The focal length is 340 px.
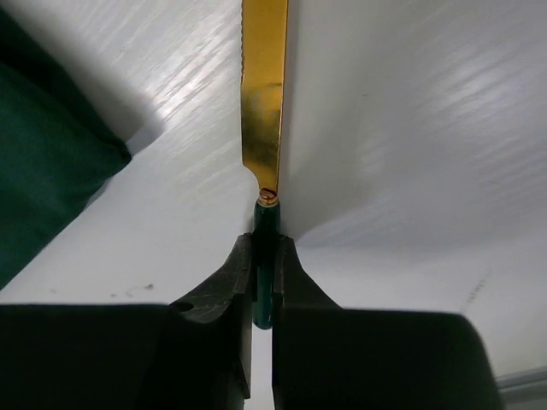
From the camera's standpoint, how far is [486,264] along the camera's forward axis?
5.78 inches

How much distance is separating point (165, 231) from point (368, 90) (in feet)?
0.356

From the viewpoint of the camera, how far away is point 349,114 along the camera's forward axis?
116 millimetres

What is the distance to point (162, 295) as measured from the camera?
185 mm

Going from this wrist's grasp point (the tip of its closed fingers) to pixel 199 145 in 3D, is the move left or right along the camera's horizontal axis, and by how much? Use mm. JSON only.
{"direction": "left", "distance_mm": 26}

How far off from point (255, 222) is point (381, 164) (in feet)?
0.179

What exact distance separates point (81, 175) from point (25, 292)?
0.123 meters

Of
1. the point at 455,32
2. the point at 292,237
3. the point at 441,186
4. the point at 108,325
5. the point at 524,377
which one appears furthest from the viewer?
the point at 524,377

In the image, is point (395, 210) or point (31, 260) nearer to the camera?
point (395, 210)

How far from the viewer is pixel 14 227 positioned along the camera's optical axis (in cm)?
15.3

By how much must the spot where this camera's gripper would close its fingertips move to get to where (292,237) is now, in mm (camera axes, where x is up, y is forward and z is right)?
(4, 1, 11)

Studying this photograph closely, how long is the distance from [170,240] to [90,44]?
87 millimetres

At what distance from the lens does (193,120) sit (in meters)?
0.124

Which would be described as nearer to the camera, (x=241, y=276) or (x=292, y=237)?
(x=241, y=276)

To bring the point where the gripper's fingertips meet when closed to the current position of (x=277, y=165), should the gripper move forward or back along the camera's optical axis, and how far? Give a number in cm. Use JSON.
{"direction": "back", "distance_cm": 2.4}

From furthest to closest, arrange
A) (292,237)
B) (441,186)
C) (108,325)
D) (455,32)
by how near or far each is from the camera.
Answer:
(292,237), (441,186), (455,32), (108,325)

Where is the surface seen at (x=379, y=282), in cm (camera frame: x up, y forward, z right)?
(-3.8, 16.0, 4.7)

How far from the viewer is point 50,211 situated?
0.143 m

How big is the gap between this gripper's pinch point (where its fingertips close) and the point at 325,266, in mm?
30

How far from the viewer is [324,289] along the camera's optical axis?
16.7cm

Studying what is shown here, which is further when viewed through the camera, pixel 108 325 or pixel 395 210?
pixel 395 210

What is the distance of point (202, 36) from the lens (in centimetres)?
10.7

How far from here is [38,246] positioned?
0.518 feet

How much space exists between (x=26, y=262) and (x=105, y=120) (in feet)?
0.318

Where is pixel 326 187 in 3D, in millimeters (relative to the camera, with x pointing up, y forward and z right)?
(6, 134, 18)

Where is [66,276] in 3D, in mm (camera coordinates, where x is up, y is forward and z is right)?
(-41, 185, -120)
